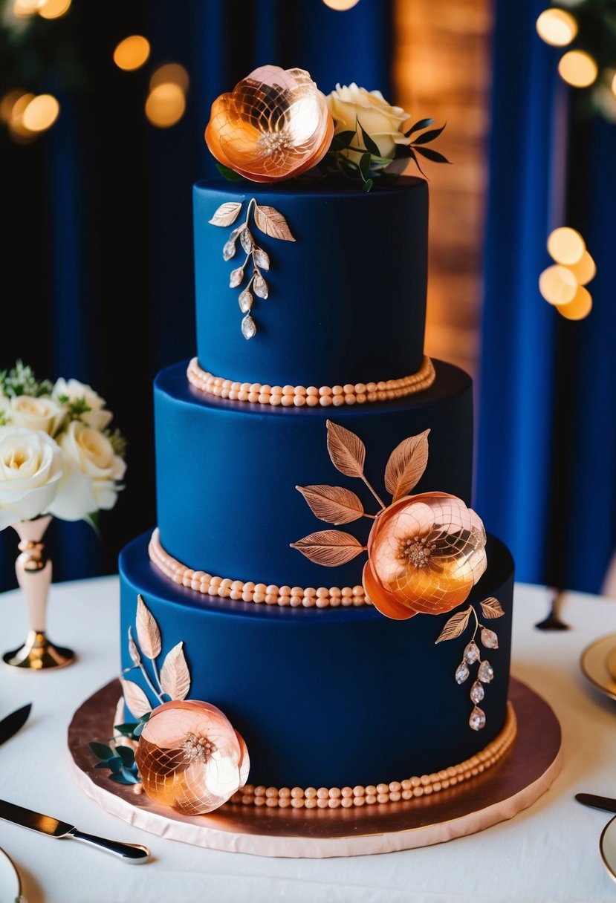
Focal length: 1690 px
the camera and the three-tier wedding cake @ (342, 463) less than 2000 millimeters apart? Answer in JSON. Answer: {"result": true}
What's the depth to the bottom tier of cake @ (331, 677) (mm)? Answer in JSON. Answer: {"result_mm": 1071}
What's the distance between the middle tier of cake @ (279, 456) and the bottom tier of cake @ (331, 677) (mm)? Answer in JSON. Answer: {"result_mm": 144}
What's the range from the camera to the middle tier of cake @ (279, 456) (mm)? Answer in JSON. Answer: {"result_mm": 1069}
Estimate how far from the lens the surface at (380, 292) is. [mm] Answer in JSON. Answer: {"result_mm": 1078}
